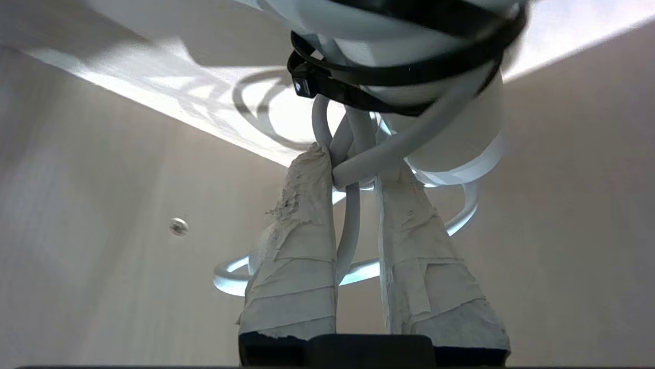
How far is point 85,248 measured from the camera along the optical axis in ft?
0.48

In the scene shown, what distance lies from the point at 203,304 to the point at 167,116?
3.80 inches

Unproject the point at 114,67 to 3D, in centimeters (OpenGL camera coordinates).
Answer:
(-9.0, 5.0, -15.1)

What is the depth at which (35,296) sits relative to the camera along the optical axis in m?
0.13

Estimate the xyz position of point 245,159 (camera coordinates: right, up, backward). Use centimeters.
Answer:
(-4.9, 1.5, -21.8)

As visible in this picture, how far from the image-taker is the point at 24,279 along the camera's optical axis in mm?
130

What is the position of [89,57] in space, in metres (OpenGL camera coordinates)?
(-0.097, 0.052, -0.146)

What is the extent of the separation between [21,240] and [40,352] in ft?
0.13

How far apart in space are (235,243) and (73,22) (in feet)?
0.40

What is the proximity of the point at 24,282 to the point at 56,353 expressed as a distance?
0.03 meters

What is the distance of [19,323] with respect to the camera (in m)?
0.13

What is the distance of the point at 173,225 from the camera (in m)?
0.18

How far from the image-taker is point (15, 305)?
0.13m

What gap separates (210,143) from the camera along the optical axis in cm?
20.2

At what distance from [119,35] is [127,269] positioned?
96 millimetres

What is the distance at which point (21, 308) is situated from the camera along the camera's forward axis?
12.8 centimetres

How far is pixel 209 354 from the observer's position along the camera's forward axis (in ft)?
0.58

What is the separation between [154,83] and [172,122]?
2.8 cm
